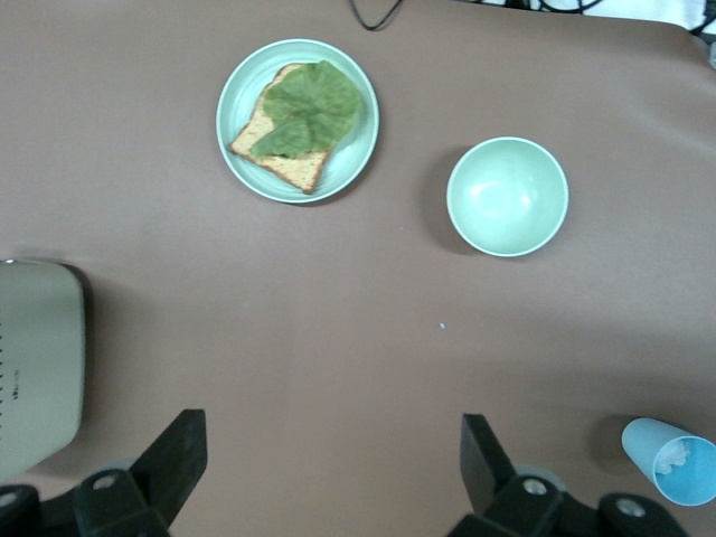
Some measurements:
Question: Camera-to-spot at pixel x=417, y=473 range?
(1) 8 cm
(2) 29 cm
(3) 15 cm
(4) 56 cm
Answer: 4

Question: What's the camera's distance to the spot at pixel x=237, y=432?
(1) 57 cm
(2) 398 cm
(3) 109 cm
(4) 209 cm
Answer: 1

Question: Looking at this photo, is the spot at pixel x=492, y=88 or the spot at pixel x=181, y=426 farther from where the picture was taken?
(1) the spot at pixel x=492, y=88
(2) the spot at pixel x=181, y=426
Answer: 1

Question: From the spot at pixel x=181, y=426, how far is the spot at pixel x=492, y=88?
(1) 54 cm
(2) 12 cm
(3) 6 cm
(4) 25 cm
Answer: 1

